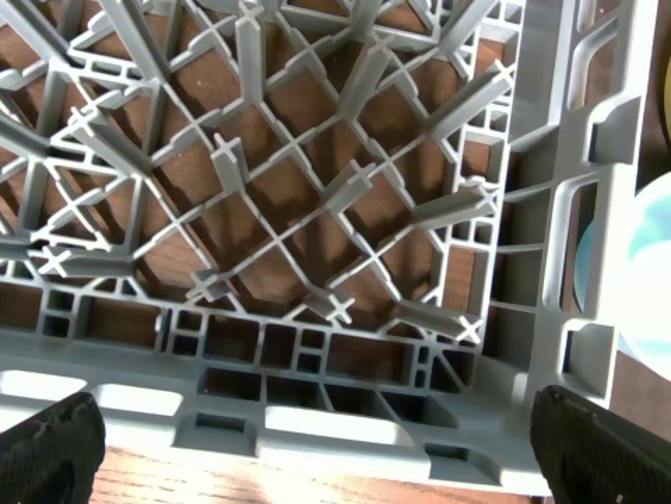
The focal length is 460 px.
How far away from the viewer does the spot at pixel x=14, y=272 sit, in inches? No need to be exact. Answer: about 9in
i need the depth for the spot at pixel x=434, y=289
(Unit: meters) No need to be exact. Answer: about 0.27m
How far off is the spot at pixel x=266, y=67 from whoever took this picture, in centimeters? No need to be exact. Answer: about 26cm
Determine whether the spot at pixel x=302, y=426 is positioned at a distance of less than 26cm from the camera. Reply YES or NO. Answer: YES
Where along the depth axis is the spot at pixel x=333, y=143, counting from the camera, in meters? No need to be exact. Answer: about 0.27m
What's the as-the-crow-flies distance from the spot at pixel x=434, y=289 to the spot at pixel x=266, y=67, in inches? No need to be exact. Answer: about 6in
